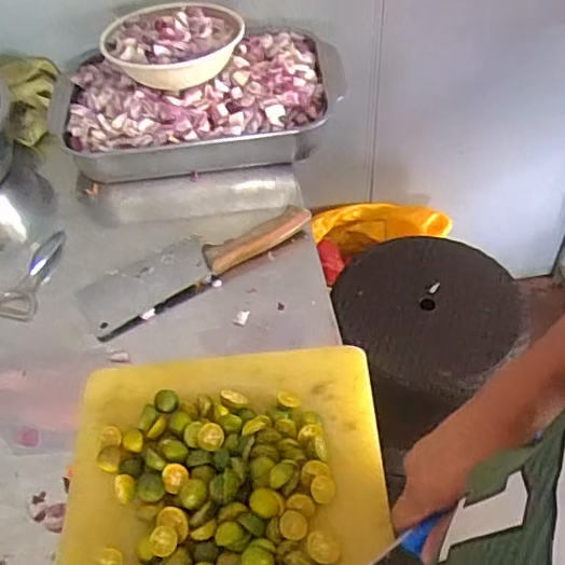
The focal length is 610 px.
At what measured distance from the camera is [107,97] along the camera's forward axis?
868 millimetres

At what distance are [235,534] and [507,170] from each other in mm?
1110

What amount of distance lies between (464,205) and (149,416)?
105.2cm

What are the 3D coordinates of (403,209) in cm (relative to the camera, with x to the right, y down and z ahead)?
(25.9, -15.5, 129.2)

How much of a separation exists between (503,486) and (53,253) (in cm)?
67.4

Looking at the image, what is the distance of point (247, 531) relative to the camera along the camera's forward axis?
1.729ft

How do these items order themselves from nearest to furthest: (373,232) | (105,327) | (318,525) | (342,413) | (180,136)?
(318,525), (342,413), (105,327), (180,136), (373,232)

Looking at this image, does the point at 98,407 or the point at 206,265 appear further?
the point at 206,265

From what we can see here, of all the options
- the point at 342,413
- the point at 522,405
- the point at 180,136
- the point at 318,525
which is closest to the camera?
the point at 522,405

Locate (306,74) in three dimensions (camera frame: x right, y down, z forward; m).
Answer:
(0.036, -0.305, 0.889)

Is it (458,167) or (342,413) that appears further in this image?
(458,167)

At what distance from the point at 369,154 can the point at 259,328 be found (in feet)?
2.40

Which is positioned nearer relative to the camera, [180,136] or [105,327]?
[105,327]

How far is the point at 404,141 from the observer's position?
1.30 metres

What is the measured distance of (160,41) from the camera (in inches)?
32.51

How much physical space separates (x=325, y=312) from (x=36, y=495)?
0.36 m

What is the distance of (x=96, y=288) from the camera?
2.513ft

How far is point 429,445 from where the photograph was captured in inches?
18.79

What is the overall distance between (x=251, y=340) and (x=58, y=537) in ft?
0.92

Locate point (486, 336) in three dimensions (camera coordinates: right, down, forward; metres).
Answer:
(0.309, 0.082, 0.914)

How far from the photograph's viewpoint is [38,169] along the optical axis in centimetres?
102.5

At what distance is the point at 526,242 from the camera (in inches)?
59.55

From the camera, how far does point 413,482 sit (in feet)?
1.55
